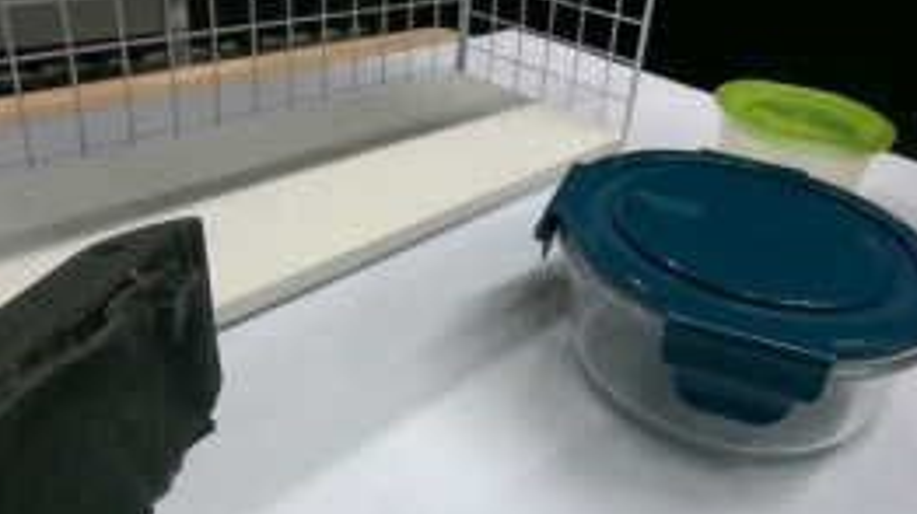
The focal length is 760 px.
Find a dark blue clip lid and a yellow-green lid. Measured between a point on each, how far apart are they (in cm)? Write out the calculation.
Dark blue clip lid: pixel (750, 291), depth ≈ 24.3 cm
Yellow-green lid: pixel (803, 127), depth ≈ 43.2 cm
Gap across the image ≈ 11.8 cm
Depth gap = 43.2 − 24.3 = 18.9 cm
Distance = √(gap across the image² + depth gap²) = √(11.8² + 18.9²) = 22.3 cm
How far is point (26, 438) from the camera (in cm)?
6.0
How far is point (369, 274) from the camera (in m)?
0.352
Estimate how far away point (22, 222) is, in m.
0.328
